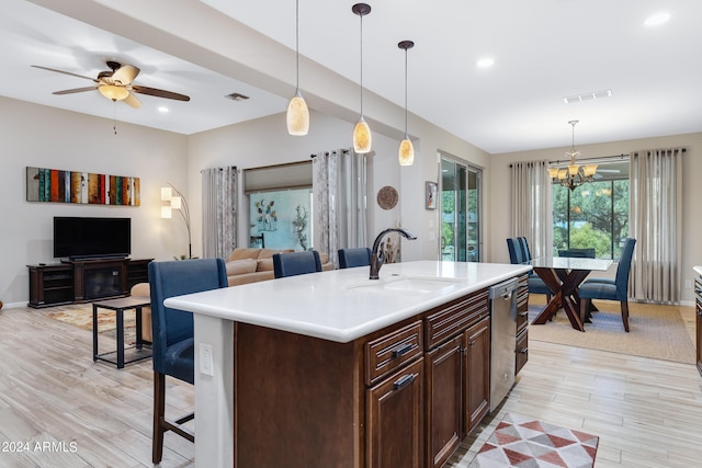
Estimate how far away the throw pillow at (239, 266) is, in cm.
432.8
